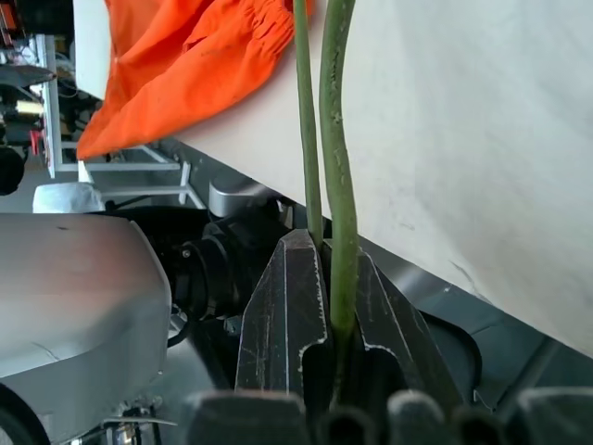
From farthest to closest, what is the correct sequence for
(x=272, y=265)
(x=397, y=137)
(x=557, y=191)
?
(x=397, y=137)
(x=557, y=191)
(x=272, y=265)

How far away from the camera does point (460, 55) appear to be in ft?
0.404

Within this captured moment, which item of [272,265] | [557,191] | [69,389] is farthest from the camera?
[69,389]

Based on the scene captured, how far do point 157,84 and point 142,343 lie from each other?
196 mm

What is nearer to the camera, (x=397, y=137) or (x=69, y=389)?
(x=397, y=137)

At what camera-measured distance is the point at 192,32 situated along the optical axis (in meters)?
0.233

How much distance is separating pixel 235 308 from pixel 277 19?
0.892 feet

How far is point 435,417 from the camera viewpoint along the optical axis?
0.048m

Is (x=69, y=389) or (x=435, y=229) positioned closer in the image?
(x=435, y=229)

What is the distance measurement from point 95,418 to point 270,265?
10.96 inches

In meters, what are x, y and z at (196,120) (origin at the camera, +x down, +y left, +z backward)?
(-0.068, 0.064, -0.249)

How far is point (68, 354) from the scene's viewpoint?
235 millimetres

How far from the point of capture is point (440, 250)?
0.139 metres

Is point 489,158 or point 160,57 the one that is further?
point 160,57

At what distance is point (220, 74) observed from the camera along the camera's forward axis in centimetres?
21.8

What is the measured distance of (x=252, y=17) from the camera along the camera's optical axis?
0.193 metres

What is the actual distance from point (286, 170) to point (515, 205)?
0.383ft

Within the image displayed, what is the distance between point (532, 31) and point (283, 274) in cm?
10.5

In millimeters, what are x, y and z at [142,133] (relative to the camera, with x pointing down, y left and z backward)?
(-71, 120, -294)

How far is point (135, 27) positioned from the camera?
0.327m

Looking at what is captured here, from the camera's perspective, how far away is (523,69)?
10.9cm

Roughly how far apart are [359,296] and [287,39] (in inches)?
6.28

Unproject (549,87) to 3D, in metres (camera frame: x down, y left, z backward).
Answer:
(-0.039, -0.075, -0.105)
